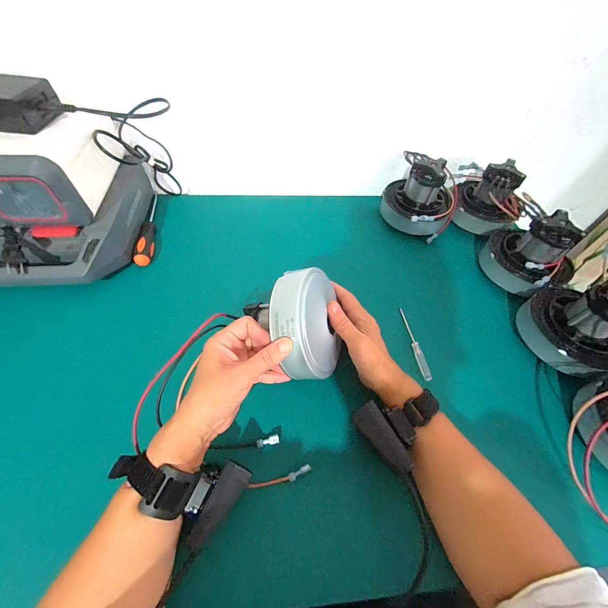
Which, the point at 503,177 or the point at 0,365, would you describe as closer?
the point at 0,365

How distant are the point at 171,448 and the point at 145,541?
0.223 feet

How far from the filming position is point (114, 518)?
216mm

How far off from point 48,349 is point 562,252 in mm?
811

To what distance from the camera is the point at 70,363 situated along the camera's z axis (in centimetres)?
45.4

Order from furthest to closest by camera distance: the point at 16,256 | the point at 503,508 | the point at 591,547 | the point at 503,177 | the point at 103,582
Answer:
the point at 503,177 > the point at 16,256 > the point at 591,547 > the point at 503,508 > the point at 103,582

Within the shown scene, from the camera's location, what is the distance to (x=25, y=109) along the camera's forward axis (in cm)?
32.8

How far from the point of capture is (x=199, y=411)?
0.783 ft

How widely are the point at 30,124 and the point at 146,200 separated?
173 mm

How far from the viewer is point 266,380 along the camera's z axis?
0.306 m

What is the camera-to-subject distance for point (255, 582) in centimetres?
25.0

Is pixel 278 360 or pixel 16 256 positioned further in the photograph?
pixel 16 256

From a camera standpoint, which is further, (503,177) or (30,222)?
(503,177)

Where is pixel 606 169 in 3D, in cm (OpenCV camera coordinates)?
(67.6, -30.1, 62.2)

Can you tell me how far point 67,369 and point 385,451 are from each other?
19.64 inches

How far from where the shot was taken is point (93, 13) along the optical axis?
1238 mm

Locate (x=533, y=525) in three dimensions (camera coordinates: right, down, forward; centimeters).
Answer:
(19.7, 19.1, 23.9)

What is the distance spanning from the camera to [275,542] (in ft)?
0.880

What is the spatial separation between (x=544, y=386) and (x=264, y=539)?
0.395 m

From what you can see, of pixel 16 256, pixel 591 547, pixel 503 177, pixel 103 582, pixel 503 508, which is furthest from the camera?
pixel 503 177

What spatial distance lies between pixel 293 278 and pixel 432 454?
8.80 inches

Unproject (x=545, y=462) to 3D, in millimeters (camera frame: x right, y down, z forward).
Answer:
(289, 189, 333)

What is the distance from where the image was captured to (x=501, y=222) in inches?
20.24
